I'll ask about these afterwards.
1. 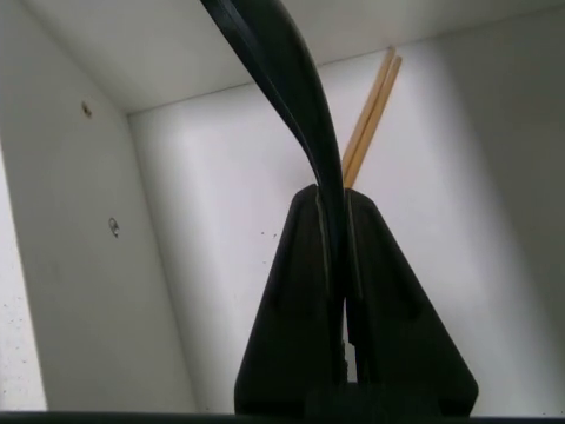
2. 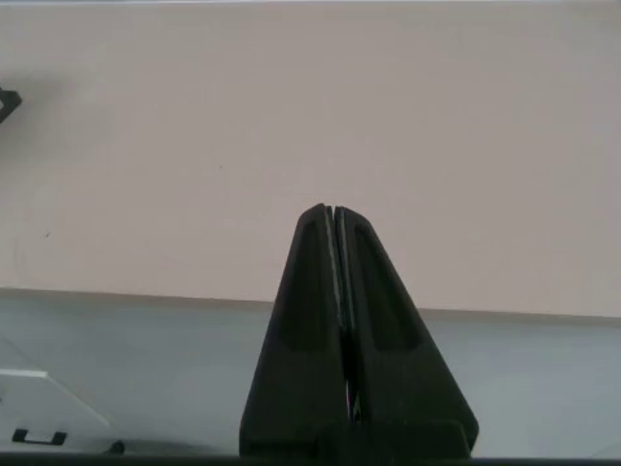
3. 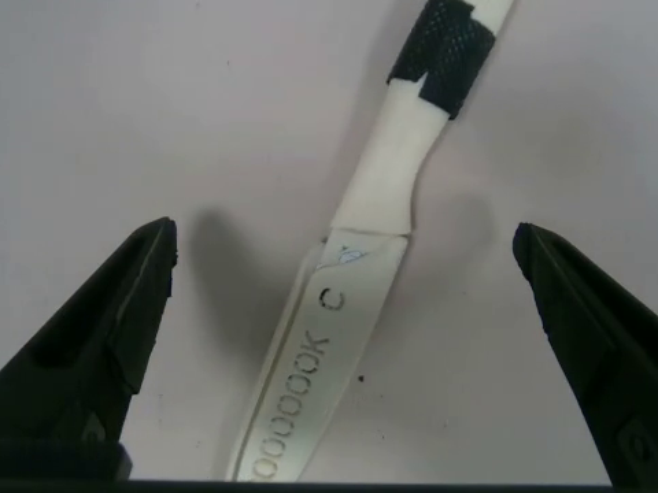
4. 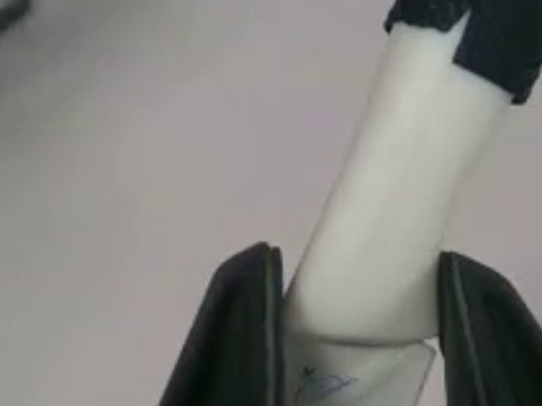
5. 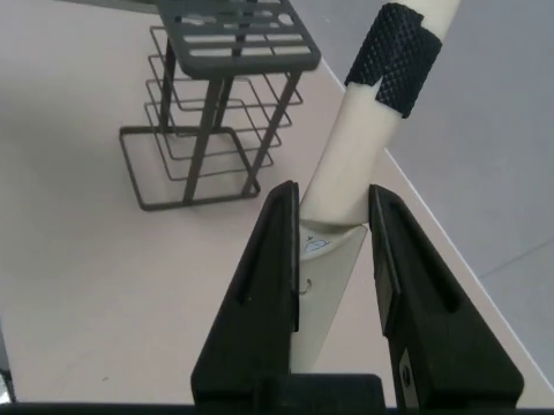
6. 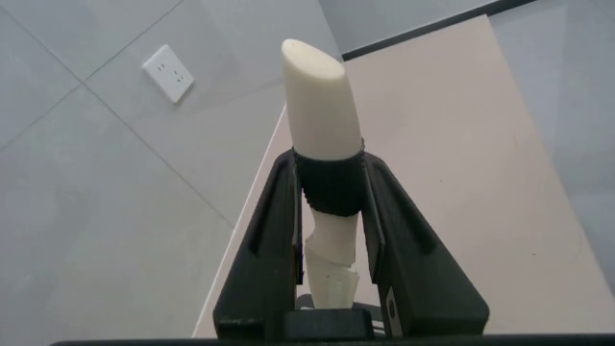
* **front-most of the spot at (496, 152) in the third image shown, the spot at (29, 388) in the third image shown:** spot at (29, 388) in the third image shown
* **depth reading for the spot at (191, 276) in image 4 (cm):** 35
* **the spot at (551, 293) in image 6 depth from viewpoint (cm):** 35
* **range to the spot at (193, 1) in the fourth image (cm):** 43
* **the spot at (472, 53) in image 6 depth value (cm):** 72
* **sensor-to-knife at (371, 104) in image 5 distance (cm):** 10
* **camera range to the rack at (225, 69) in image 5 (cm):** 32
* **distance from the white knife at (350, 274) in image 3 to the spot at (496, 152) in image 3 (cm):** 6
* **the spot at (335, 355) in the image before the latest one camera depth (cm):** 44
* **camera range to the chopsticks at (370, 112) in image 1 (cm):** 27
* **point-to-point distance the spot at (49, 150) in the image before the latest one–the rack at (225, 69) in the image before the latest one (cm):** 24
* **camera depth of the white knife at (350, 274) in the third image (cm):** 14
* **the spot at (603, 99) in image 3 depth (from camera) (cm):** 15
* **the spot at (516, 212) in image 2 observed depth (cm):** 39
